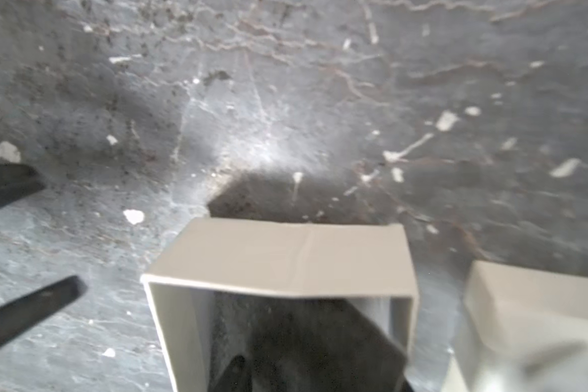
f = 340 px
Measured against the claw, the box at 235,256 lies left.
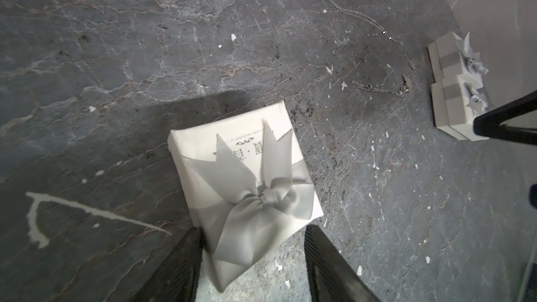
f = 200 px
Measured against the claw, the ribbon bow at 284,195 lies right.
